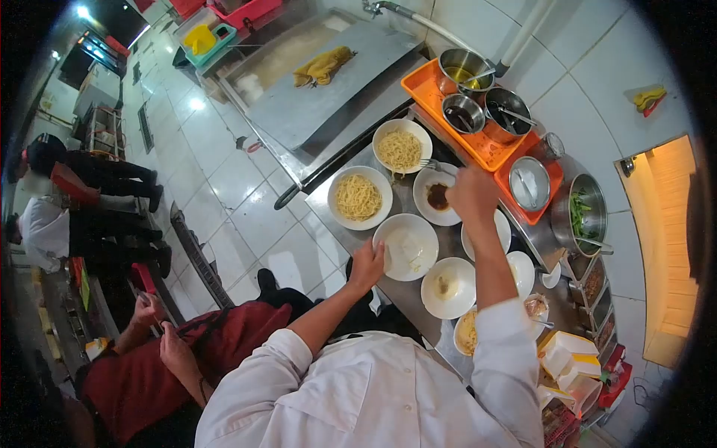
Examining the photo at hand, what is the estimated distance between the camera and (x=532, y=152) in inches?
18.00

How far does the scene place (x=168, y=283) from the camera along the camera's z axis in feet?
4.751

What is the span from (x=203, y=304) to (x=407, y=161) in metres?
1.716

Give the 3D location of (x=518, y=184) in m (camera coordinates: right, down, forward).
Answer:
(0.409, -0.102, 0.461)

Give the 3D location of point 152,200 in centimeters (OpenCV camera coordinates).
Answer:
(-197.8, -24.0, 160.8)

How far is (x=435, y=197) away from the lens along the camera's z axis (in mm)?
589

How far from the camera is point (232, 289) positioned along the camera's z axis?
1459 millimetres

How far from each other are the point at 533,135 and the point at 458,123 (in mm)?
228

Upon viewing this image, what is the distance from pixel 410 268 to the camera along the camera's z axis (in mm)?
551

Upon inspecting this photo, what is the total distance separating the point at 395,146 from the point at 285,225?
111.2cm

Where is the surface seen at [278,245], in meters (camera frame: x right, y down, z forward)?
(-0.506, 0.137, 1.489)

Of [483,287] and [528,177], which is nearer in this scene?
[483,287]

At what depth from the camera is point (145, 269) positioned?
4.492 ft

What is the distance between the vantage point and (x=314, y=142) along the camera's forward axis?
61.2 cm

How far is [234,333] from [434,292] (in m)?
0.589

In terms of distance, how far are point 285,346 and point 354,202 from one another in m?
0.364

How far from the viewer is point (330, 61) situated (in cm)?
54.8

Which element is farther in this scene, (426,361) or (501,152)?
(501,152)

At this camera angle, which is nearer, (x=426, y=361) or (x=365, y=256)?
(x=426, y=361)

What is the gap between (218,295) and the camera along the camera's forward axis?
4.765 feet

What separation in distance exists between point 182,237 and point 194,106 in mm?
1354
